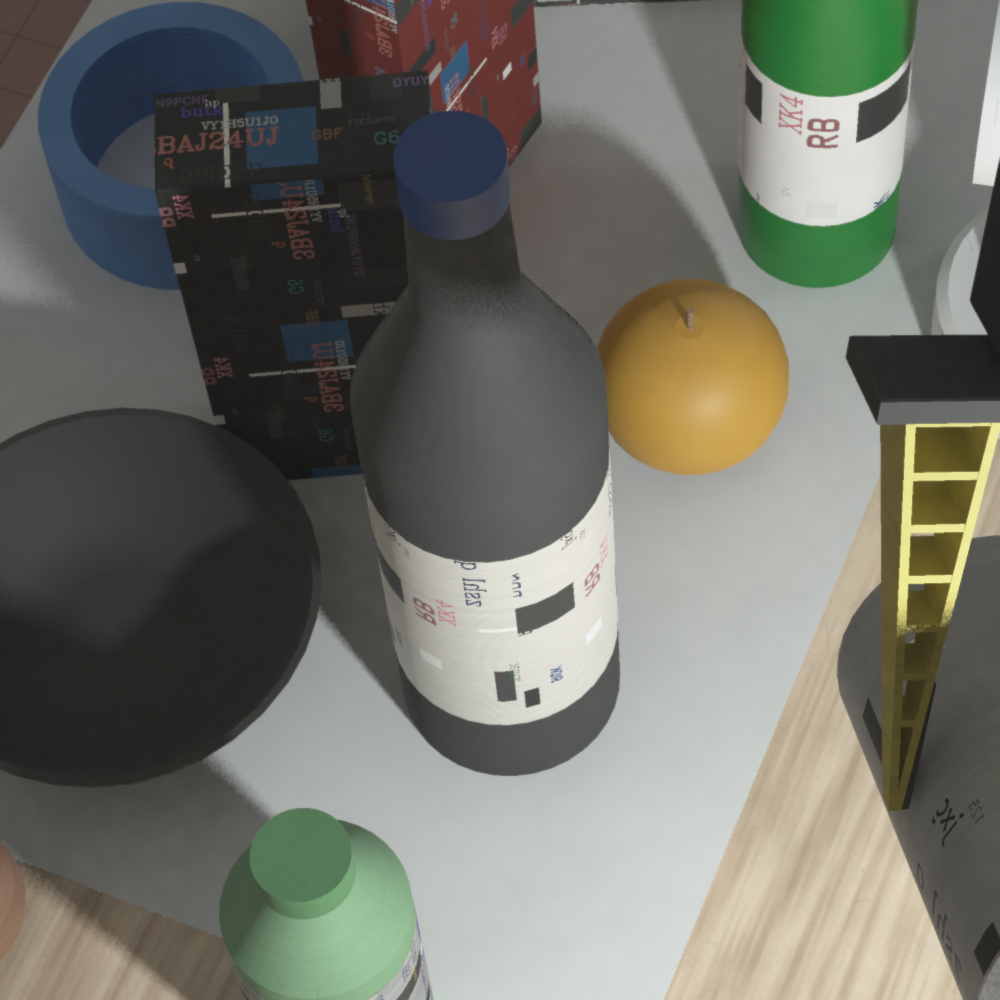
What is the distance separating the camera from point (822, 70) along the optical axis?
3.321 ft

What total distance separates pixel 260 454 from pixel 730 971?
24.1 centimetres

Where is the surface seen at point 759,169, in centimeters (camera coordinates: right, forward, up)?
(9.3, 107.8, 11.9)

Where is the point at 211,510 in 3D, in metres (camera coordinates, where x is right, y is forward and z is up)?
(-0.103, 1.069, -0.004)

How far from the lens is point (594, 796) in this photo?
40.27 inches

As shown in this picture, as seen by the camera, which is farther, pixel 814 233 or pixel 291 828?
pixel 814 233

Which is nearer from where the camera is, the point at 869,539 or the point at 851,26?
the point at 851,26

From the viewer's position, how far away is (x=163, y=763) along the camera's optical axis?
1013 mm

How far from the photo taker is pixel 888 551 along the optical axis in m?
0.615

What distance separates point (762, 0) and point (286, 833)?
1.082 ft

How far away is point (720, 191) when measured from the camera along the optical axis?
1.148 meters

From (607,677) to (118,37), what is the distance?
32.4 centimetres

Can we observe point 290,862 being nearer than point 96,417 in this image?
Yes

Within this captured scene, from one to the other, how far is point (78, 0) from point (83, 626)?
102.6 centimetres

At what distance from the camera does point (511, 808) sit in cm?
102.2

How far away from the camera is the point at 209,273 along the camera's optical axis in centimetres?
97.8

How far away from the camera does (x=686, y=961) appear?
0.992 meters
